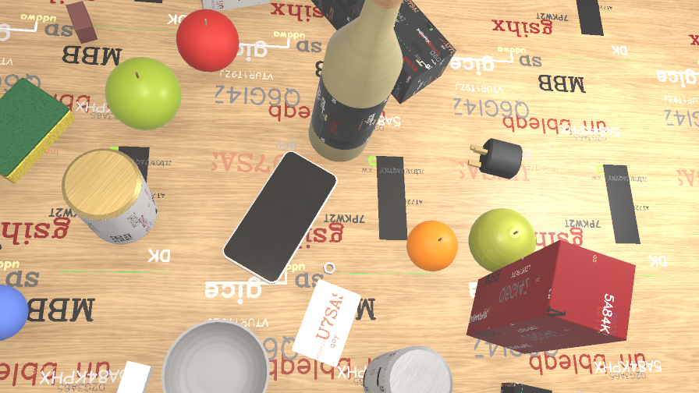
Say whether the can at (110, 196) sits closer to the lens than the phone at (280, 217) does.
Yes

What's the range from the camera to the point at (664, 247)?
30.5 inches

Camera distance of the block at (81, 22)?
28.0 inches

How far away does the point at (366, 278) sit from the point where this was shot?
27.6 inches

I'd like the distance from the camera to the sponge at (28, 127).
26.1 inches

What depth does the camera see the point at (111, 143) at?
27.7 inches

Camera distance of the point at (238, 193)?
27.9 inches

